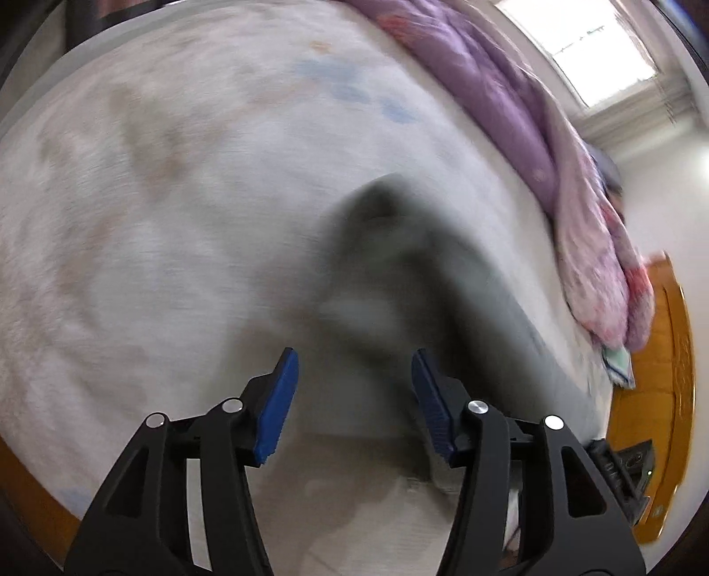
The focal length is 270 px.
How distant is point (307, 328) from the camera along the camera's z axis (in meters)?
0.204

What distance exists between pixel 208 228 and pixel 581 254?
0.796m

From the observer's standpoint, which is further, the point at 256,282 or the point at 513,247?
the point at 513,247

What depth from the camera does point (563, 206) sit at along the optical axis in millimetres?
524

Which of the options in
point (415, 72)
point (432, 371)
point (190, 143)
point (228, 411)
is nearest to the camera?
point (228, 411)

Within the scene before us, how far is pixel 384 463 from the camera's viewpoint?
8.28 inches

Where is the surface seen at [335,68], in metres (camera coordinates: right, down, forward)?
(-0.026, -0.295, 0.286)

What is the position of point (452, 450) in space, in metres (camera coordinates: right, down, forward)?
(0.027, 0.045, 0.062)

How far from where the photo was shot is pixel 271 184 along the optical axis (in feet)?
0.688

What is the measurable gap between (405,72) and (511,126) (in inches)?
10.87

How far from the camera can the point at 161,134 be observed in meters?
0.161

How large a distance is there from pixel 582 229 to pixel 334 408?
735 mm

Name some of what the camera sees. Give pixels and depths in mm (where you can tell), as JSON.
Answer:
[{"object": "pale patterned bed sheet", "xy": [155, 200], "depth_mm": 158}, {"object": "garment", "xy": [443, 275]}, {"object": "window", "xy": [585, 49]}]

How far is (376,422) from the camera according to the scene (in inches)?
8.47

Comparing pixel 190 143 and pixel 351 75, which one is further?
pixel 351 75

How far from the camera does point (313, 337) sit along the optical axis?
0.204 metres

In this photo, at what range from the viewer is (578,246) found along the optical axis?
53.5cm

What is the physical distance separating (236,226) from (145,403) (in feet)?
0.483
